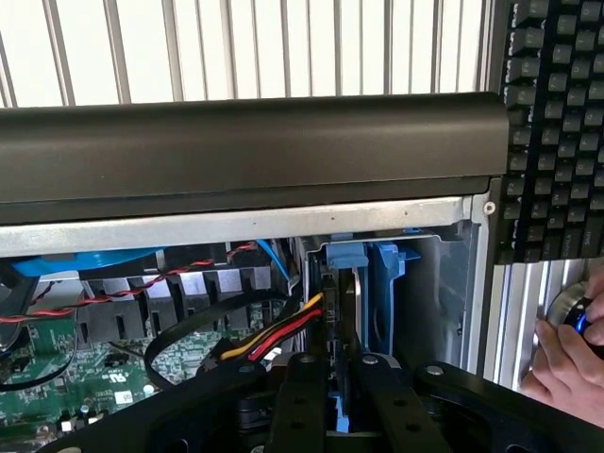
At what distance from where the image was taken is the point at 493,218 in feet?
0.481

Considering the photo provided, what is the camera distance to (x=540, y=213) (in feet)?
0.964

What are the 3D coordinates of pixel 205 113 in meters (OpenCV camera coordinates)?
(-0.033, -0.040, 0.127)

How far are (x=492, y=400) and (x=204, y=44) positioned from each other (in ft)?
0.933

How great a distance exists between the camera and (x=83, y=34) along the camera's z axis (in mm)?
263

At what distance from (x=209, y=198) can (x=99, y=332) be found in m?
0.142

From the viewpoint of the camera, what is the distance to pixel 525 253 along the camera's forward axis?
0.303 m

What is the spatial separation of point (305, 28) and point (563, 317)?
0.358m

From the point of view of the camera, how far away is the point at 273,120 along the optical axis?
0.128m

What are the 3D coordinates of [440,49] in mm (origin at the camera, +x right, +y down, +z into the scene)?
(111, -146, 296)

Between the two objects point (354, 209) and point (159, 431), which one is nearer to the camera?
point (159, 431)

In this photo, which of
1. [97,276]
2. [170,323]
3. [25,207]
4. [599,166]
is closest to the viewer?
[25,207]

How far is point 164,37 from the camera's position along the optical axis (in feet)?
0.887

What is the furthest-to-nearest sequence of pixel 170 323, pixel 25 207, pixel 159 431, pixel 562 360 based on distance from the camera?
pixel 562 360 > pixel 170 323 > pixel 25 207 > pixel 159 431

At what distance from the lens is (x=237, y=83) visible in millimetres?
284

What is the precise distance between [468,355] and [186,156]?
14.4 cm

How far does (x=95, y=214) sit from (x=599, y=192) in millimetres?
364

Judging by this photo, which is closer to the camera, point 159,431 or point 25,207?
point 159,431

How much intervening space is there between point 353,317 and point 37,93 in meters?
0.277

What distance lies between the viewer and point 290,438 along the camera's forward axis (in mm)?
70

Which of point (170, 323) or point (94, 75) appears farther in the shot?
point (94, 75)

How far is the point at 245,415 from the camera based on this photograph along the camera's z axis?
0.318 feet

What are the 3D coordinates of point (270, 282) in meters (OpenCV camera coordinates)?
(-0.018, 0.030, 0.217)
